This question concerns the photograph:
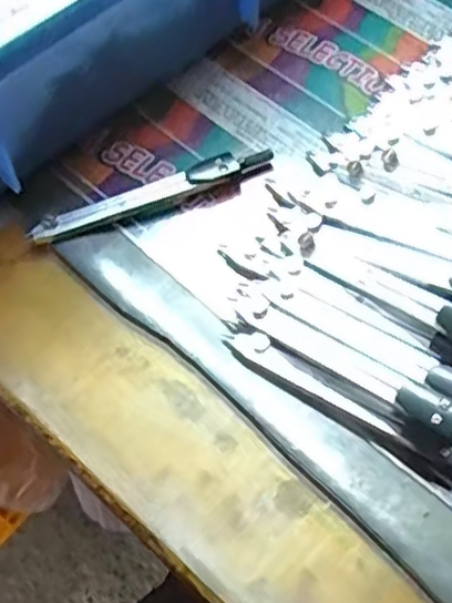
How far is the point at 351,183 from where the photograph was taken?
1.016 feet

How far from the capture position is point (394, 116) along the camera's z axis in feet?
1.064

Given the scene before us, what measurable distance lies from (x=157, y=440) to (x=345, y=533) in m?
0.075

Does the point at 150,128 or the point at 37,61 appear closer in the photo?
the point at 37,61

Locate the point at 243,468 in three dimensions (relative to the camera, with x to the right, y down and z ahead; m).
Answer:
(0.006, 0.061, 0.253)

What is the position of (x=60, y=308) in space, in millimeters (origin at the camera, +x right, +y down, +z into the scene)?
(-68, 3, 291)

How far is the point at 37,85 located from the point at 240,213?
0.325ft

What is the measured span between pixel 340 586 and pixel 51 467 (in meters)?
0.412

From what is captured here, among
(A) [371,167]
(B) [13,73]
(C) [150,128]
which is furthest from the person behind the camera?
(C) [150,128]

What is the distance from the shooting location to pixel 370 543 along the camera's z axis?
23.6cm

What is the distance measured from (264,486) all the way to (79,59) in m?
0.190

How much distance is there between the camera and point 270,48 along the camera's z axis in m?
0.372

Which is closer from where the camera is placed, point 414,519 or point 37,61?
point 414,519

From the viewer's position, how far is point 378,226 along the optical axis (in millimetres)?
287

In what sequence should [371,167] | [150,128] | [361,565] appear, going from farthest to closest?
[150,128], [371,167], [361,565]

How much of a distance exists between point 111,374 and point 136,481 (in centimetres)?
4.7

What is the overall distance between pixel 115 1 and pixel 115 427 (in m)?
0.169

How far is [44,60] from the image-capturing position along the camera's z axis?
0.282 meters

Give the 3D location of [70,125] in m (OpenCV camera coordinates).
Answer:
(-0.072, -0.080, 0.333)

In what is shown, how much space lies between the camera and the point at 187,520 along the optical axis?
0.242m

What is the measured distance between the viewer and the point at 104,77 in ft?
1.073

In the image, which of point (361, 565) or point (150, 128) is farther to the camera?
point (150, 128)

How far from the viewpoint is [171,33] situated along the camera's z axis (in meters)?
0.344
